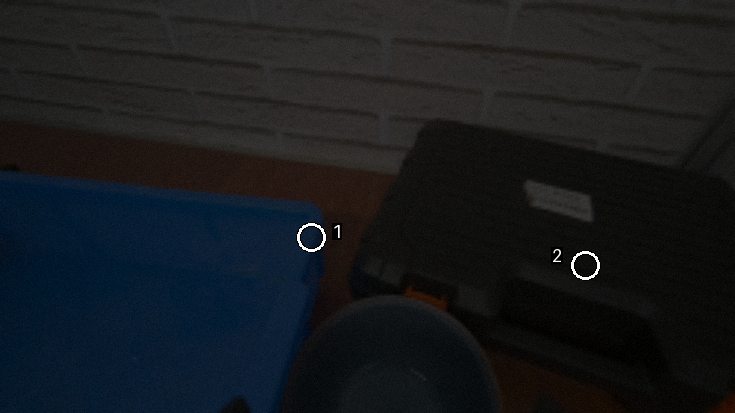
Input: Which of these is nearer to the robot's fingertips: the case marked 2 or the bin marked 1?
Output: the bin
